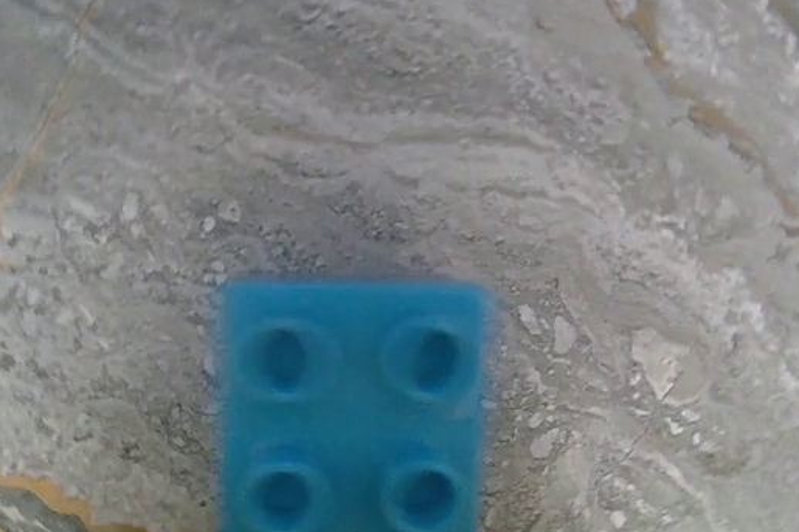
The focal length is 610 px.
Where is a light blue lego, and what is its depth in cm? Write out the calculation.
Position in the image: (354, 419)
Endpoints: (222, 497), (477, 497)
Span in the image = 477 - 222 = 255 px
Actual span ≈ 3.1 cm
Distance = focal length * actual span / span in the image = 610 * 3.1 / 255 = 7.4 cm
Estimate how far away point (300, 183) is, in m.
0.085
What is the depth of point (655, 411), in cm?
9.4
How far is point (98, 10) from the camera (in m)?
0.080
